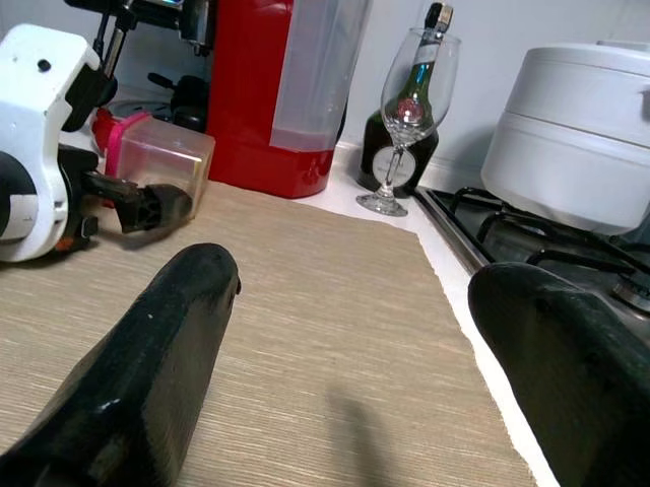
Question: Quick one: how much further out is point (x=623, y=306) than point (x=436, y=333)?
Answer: Just about 9.5 cm.

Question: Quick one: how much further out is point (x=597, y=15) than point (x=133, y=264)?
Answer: Just about 36.4 cm.

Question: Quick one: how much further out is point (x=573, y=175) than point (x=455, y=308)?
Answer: Just about 12.9 cm.

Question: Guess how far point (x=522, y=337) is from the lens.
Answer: That's 8.1 cm.

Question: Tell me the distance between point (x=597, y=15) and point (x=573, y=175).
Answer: Close to 35.1 cm.

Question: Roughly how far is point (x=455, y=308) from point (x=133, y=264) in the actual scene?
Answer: It comes to 22.4 cm.

